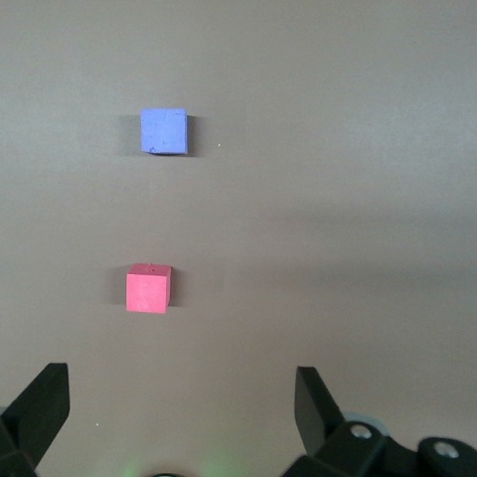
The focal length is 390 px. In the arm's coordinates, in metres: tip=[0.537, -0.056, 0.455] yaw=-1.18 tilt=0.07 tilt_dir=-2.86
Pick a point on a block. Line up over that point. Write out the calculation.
Block: at (165, 126)
Where the gripper would land: (202, 237)
Error right in the image ~ -0.047 m
Error up in the image ~ 0.163 m
Image right, in the arm's axes = (cos(yaw), sin(yaw)) = (cos(-1.18), sin(-1.18)) = (0.381, -0.925)
Image up, in the arm's axes = (-sin(yaw), cos(yaw)) = (0.925, 0.381)
Move = error right * image right + error up * image up = -0.047 * (0.381, -0.925) + 0.163 * (0.925, 0.381) = (0.133, 0.106) m
New position = tip + move = (0.537, -0.056) + (0.133, 0.106) = (0.670, 0.050) m
Length of the move = sqrt(0.133**2 + 0.106**2) = 0.170 m
Lined up before the move (within 0.02 m)? 0.170 >= 0.02, so no
